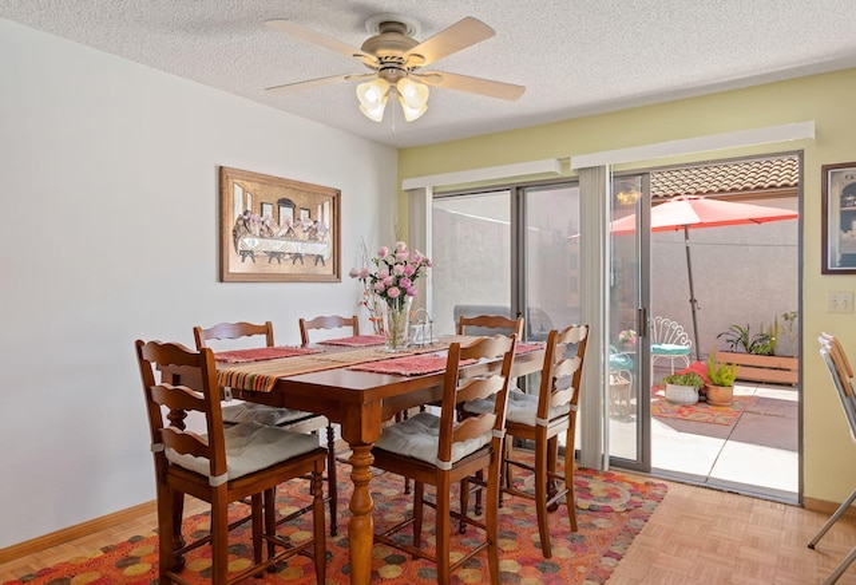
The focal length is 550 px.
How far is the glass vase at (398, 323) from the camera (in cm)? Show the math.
Endpoints: (398, 299), (393, 351)
Actual size ~ 25.0 cm
Size in the image = sqrt((398 - 393)**2 + (351 - 299)**2) = 52 px
Depth = focal length * actual size / size in the image = 550 * 25.0 / 52 = 264.4 cm
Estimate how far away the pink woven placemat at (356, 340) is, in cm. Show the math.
Endpoints: (319, 342), (385, 339)
Actual size ~ 35.0 cm
Size in the image = sqrt((385 - 319)**2 + (342 - 339)**2) = 66 px
Depth = focal length * actual size / size in the image = 550 * 35.0 / 66 = 291.7 cm
